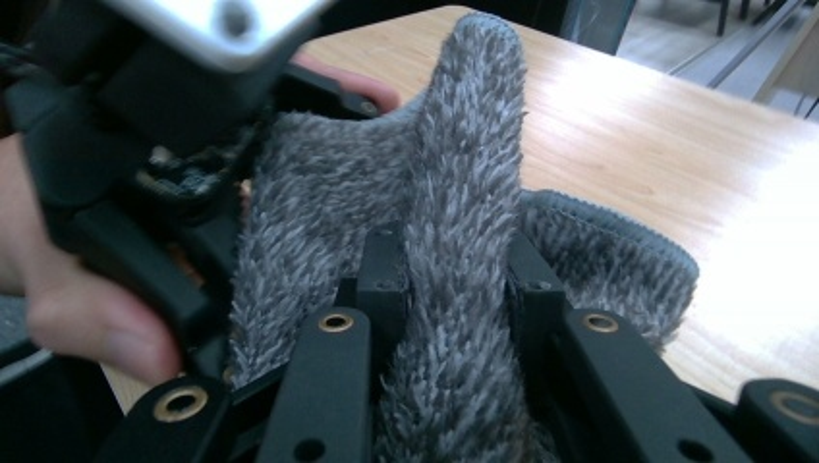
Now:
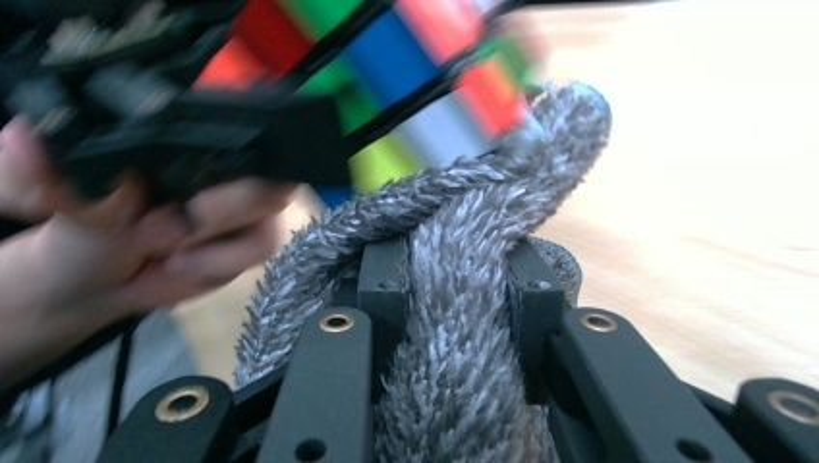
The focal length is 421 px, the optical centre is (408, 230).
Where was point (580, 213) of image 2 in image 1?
hidden
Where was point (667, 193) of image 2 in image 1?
hidden
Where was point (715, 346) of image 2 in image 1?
hidden
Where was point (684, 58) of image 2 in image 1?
[602, 107]
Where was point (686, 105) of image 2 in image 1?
[600, 150]
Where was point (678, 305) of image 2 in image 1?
hidden
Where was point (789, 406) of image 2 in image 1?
on the gripper
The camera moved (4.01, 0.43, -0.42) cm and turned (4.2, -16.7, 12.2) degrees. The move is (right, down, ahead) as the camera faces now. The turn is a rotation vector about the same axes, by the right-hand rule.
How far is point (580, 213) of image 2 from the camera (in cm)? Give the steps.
Same point in image 1: hidden, so can't triangulate
Depth by eye ≈ 26.2 cm
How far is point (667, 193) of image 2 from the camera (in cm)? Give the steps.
Same point in image 1: hidden, so can't triangulate
Depth by eye ≈ 25.1 cm
